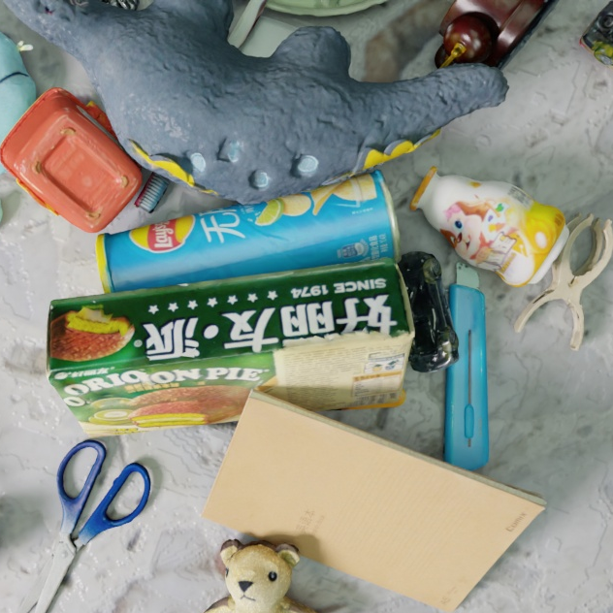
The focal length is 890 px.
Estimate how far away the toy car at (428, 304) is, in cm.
66.1
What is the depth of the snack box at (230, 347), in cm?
62.6
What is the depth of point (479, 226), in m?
0.61
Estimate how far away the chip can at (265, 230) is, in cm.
64.7
